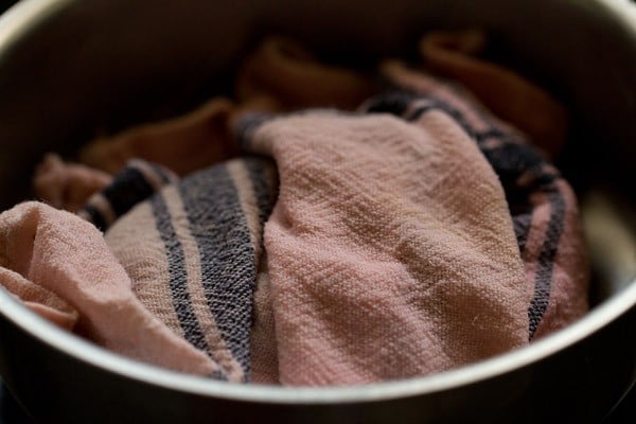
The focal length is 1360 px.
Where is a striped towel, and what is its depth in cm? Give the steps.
Position in the image: (522, 190)
Edge pixels: (392, 60), (587, 306)
Size in the image = sqrt((587 - 392)^2 + (306 - 60)^2) = 314 px
Actual size: about 11.6 cm
Distance from the camera = focal length * actual size / size in the image = 1360 * 11.6 / 314 = 50.2 cm
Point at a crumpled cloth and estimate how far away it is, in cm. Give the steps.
Position in the image: (349, 219)
Edge pixels: (82, 215), (573, 211)
Size in the image = sqrt((573 - 82)^2 + (215 - 211)^2) = 491 px
Actual size: about 17.0 cm
Distance from the camera = focal length * actual size / size in the image = 1360 * 17.0 / 491 = 47.1 cm
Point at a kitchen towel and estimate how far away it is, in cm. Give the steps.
Position in the image: (386, 248)
Edge pixels: (305, 112), (454, 367)
Size in the image = sqrt((454 - 305)^2 + (367 - 112)^2) = 295 px
Actual size: about 9.9 cm
Distance from the camera = focal length * actual size / size in the image = 1360 * 9.9 / 295 = 45.6 cm
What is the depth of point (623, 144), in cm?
53.3
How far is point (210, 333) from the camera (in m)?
0.439
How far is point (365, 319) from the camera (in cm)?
43.6
